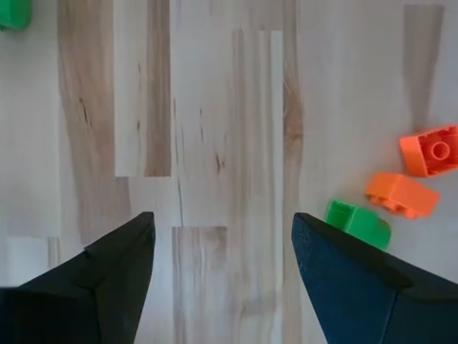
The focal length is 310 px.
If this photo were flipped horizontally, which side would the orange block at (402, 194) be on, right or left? Left.
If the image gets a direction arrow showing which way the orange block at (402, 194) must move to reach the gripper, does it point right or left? Left.
